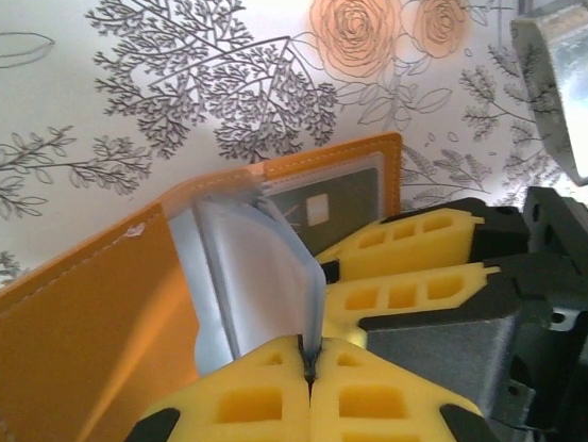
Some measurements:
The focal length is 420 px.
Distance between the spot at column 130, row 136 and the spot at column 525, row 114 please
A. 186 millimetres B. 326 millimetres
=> A
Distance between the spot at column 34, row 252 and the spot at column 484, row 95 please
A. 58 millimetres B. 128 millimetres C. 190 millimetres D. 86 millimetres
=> C
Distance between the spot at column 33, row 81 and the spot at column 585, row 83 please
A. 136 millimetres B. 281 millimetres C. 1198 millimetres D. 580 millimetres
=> A
